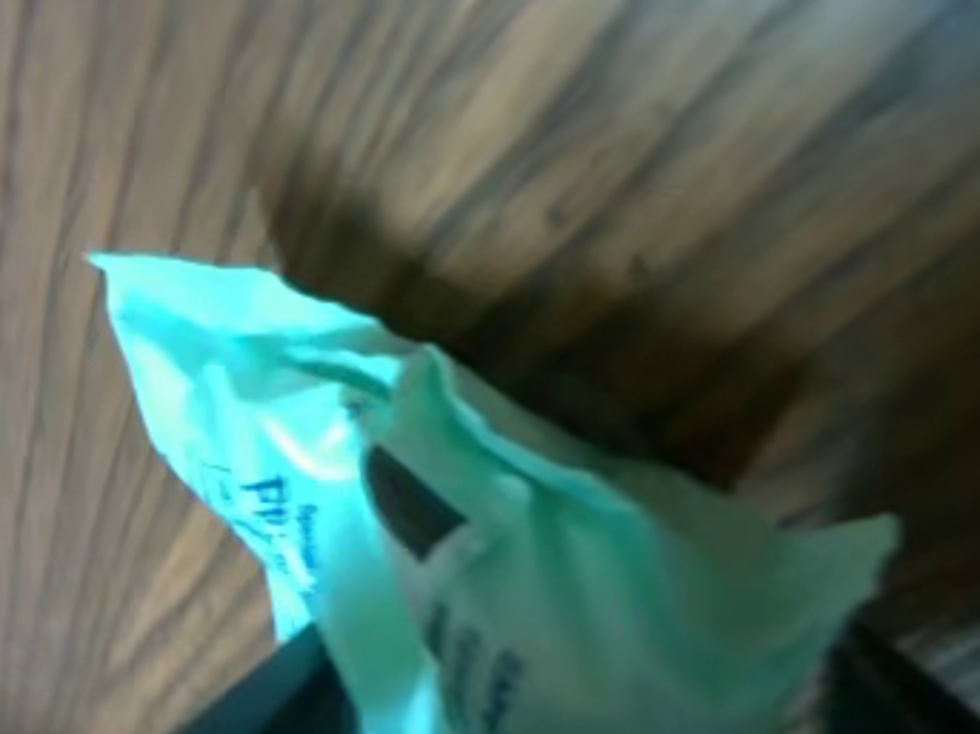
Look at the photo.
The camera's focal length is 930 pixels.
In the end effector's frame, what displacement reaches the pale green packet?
Move the gripper 0.0 cm to the right, 1.5 cm up and 1.0 cm back.
